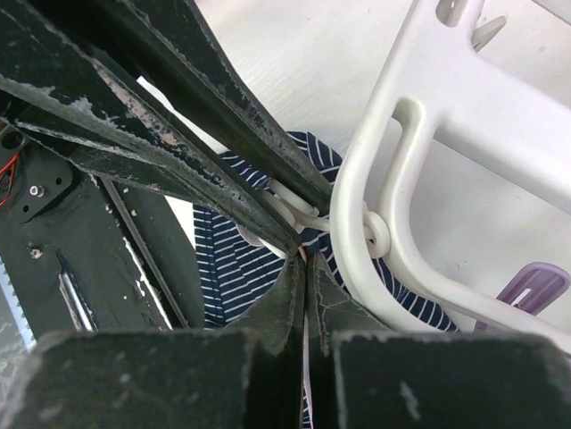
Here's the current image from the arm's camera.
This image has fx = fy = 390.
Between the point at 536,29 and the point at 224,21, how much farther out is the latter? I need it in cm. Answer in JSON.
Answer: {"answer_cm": 7.7}
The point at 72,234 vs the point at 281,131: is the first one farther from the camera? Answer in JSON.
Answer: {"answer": true}
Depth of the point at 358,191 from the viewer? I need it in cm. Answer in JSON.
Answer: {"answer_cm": 9.1}
